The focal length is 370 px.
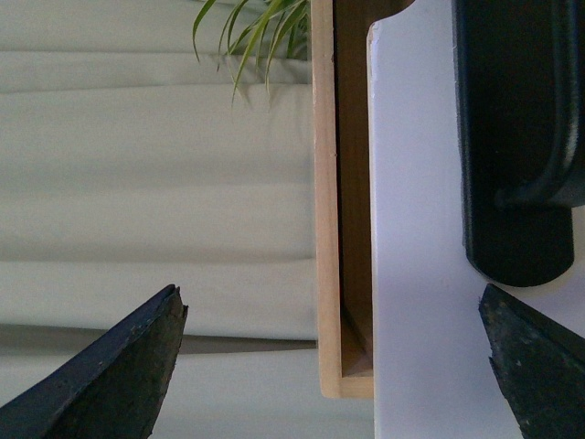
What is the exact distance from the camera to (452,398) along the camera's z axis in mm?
105

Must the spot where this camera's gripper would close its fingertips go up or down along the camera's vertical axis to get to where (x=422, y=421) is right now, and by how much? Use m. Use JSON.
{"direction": "down", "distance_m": 0.039}

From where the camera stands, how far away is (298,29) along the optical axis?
1.505 ft

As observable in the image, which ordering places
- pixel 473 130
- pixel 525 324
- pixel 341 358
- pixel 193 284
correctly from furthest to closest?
pixel 193 284 > pixel 341 358 > pixel 473 130 > pixel 525 324

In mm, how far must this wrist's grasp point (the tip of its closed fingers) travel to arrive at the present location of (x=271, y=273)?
367

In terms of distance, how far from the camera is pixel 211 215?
484mm

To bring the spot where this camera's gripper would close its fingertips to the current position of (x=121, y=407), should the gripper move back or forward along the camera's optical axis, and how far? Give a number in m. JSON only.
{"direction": "back", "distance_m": 0.030}

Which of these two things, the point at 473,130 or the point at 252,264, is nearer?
the point at 473,130

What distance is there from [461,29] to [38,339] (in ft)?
1.780

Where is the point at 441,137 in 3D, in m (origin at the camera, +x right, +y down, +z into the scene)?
(0.045, -0.026, 0.109)

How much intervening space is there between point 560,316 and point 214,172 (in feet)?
1.418

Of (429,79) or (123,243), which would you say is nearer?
(429,79)

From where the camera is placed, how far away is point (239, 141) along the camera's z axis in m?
0.479

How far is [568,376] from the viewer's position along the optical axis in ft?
0.233

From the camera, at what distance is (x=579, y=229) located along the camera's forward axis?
10.5 cm

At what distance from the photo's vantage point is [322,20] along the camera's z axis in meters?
0.204

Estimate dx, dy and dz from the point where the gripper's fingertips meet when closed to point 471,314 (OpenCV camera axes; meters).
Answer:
(0.042, 0.008, 0.004)

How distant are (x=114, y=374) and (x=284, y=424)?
423mm

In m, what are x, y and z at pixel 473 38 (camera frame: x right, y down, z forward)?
(0.050, -0.051, 0.100)

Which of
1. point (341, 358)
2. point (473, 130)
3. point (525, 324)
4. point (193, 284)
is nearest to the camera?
point (525, 324)

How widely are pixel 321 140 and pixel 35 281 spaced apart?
17.19 inches

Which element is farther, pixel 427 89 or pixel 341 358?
pixel 341 358

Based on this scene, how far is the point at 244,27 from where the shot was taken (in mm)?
477

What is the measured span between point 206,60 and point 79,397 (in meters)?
0.483

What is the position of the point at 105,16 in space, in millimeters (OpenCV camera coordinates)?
(-254, -283, 492)

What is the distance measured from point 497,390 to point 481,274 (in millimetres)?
34

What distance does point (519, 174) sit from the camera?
96mm
